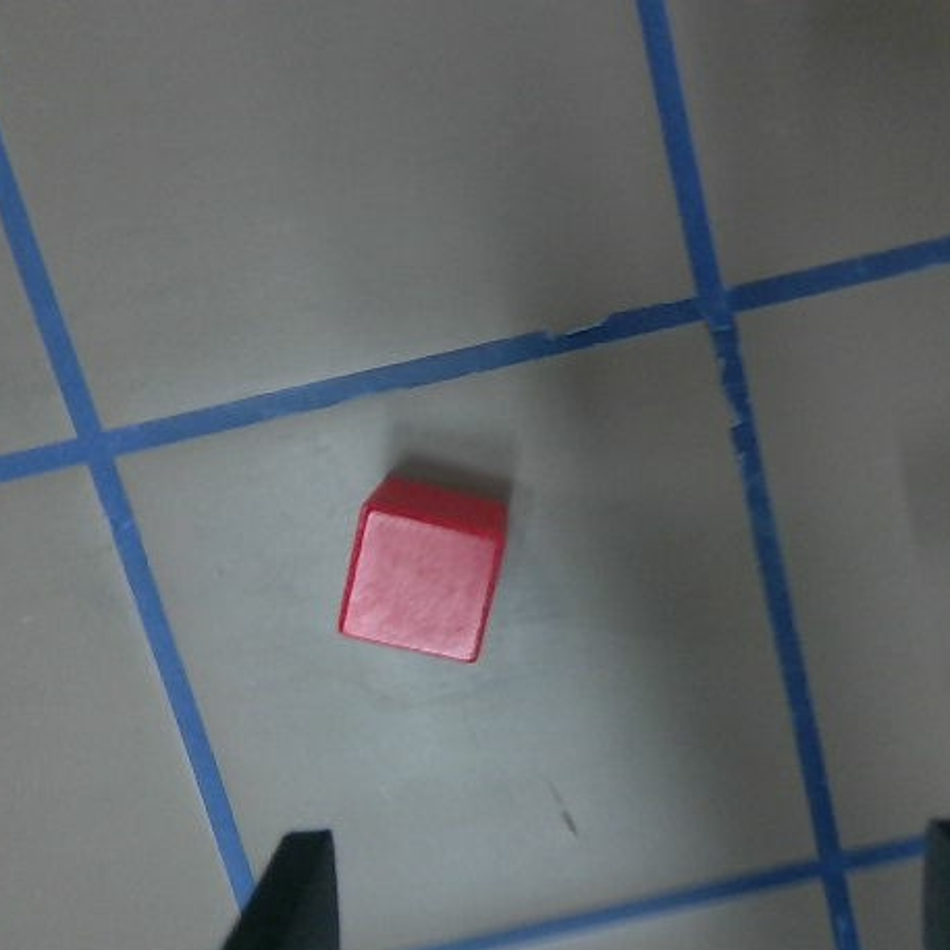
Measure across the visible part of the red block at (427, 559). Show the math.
True size ≈ 4.3 cm
Opposite edges: (355, 544), (499, 575)
Size in the image = √((499 - 355)² + (575 - 544)²) = 147 px
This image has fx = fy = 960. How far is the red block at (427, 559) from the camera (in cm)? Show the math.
Distance = focal length · true size / size in the image = 960 · 4.3 / 147 = 28.1 cm
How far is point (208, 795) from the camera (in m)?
0.325
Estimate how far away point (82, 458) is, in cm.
30.2
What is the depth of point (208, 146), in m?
0.284
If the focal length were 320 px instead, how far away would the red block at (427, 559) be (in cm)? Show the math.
Distance = focal length · true size / size in the image = 320 · 4.3 / 147 = 9.4 cm
